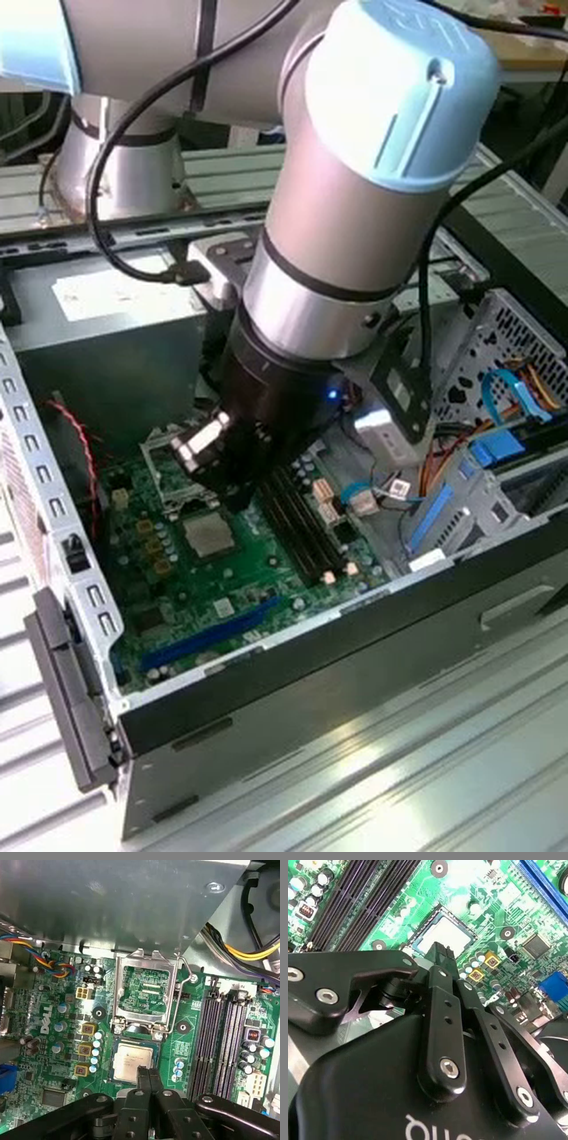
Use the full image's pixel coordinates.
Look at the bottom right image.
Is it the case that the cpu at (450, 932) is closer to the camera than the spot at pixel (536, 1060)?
No.
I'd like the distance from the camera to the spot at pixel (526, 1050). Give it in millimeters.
Approximately 111 mm.
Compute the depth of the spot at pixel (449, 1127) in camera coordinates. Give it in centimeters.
Approximately 6.1 cm.
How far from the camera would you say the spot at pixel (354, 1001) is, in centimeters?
Approximately 10.0 cm.
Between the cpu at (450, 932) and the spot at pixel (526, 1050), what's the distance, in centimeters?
Approximately 10.7 cm.
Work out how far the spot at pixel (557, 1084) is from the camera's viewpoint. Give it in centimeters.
Approximately 9.7 cm.
